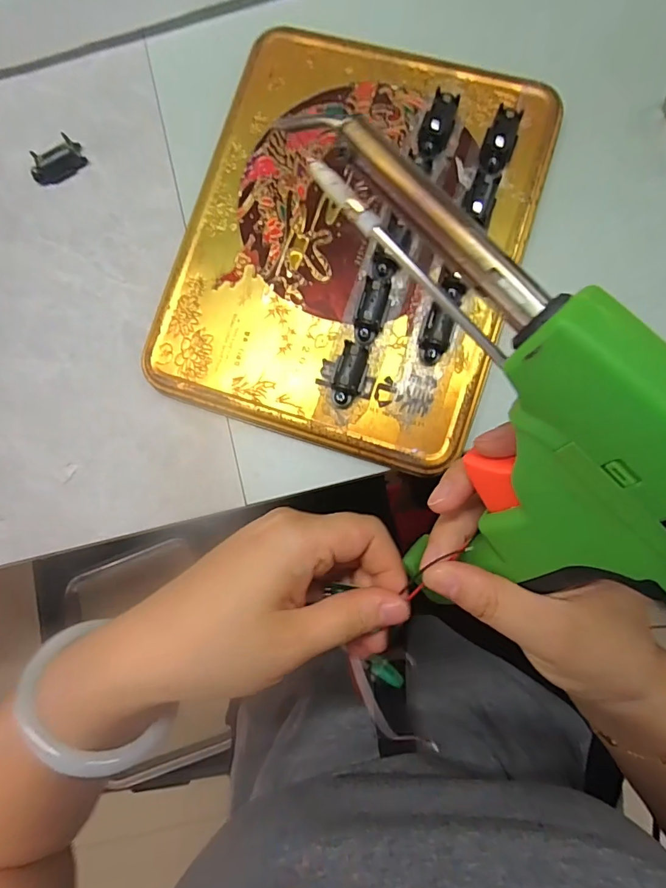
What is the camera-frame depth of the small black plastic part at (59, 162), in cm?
29.8
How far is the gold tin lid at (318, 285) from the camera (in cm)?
27.1
